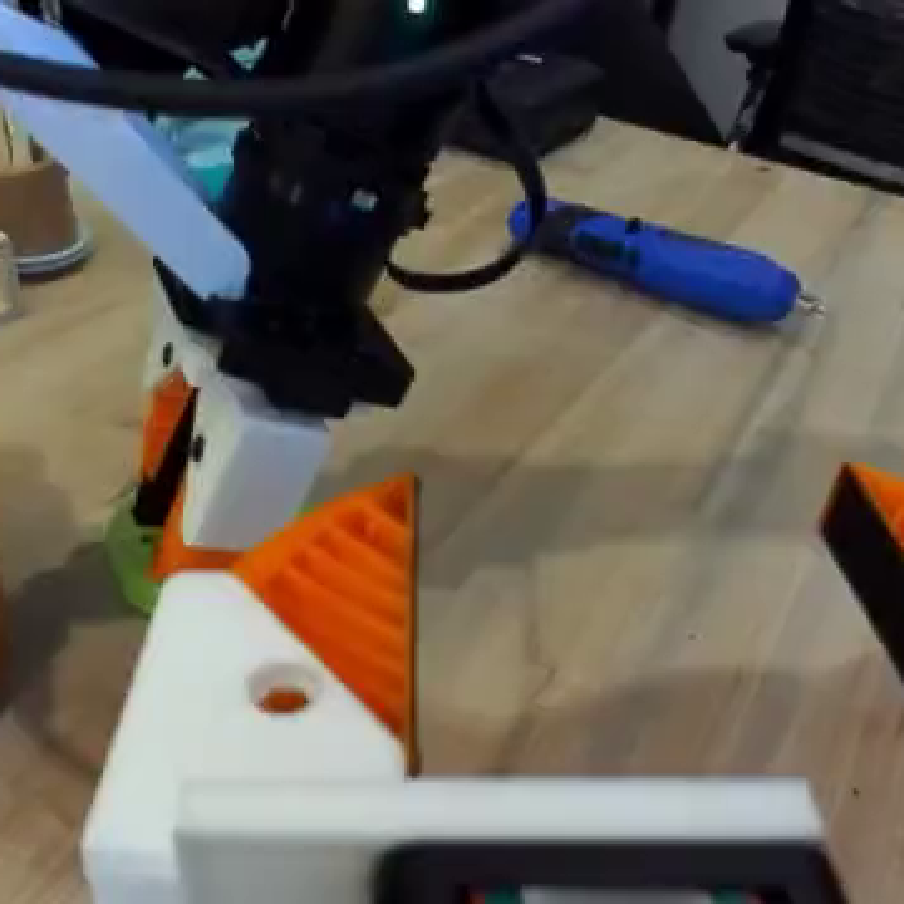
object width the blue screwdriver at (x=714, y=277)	4.4 centimeters
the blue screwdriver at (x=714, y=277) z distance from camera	59.8 centimeters
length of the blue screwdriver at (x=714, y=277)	20.2 centimeters
